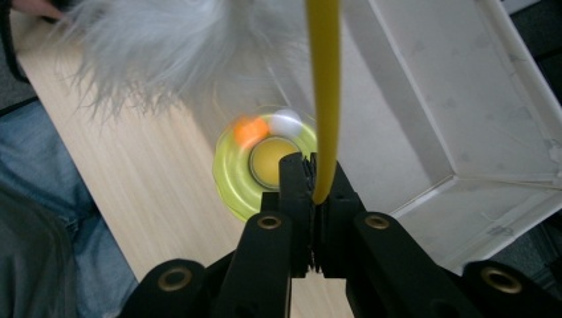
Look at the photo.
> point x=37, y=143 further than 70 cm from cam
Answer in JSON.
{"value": false}
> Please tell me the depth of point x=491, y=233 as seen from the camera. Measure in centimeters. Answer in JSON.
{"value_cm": 31.3}
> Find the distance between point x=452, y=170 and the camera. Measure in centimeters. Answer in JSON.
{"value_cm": 49.6}
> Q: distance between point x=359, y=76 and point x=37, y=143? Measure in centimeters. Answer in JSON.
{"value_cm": 50.9}
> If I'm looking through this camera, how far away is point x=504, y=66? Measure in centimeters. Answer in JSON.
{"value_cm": 34.9}
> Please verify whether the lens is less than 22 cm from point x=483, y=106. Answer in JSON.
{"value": false}
